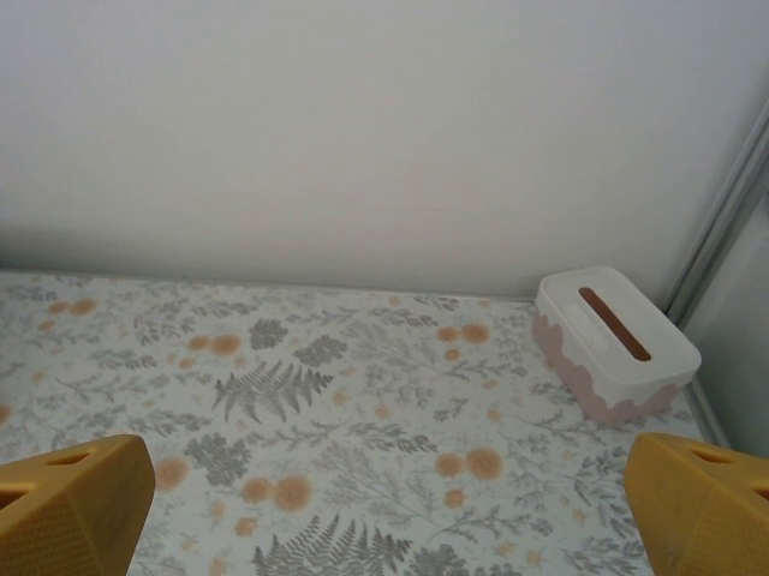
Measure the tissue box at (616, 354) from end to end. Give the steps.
Real span ≈ 20.9 cm
Opposite edges: (542, 281), (667, 405)
Span in pixels = √((667 - 542)² + (405 - 281)²) = 176 px
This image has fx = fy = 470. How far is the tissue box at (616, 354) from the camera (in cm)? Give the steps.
Distance from the camera = focal length × real span / span in pixels = 470 × 20.9 / 176 = 55.8 cm
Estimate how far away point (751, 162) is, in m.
0.586
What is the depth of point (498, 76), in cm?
57.5
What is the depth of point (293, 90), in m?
0.609
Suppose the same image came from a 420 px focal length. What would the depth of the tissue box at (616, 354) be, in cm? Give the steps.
Distance from the camera = focal length × real span / span in pixels = 420 × 20.9 / 176 = 49.9 cm
